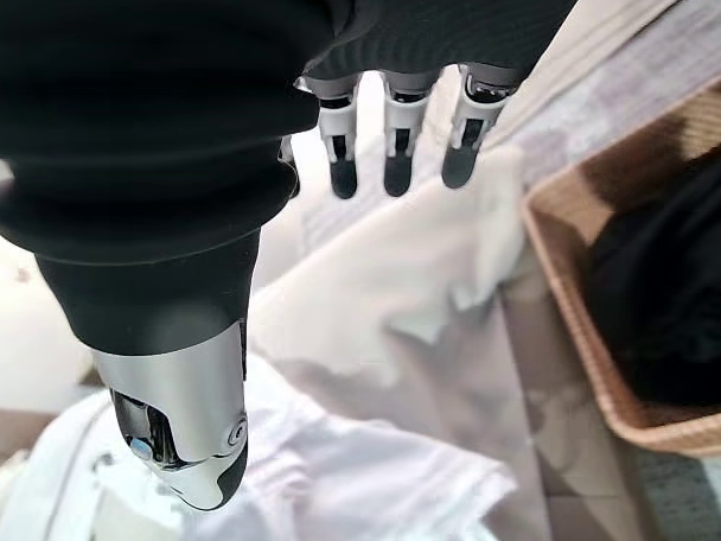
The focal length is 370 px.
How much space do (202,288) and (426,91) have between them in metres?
0.105

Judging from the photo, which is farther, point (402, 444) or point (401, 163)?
point (402, 444)

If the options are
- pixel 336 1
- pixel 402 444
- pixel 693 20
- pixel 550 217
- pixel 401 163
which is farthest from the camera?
pixel 693 20

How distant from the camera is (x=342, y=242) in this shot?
1.470 feet

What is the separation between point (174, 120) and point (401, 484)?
304 millimetres

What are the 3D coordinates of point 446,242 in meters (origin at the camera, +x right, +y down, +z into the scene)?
(0.097, -0.031, 0.428)

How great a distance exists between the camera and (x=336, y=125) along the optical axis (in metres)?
0.136

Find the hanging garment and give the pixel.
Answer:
(420, 328)

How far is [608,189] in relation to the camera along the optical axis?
0.436 m

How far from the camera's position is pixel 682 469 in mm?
419

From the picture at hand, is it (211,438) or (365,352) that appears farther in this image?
(365,352)

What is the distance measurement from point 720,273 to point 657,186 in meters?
0.150

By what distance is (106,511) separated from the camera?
48.7 centimetres

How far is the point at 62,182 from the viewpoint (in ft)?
0.148

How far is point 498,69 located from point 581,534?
362 millimetres

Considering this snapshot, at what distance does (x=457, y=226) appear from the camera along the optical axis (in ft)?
1.462

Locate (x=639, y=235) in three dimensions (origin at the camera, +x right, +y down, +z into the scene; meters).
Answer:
(0.262, -0.032, 0.366)

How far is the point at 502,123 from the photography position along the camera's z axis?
852 millimetres
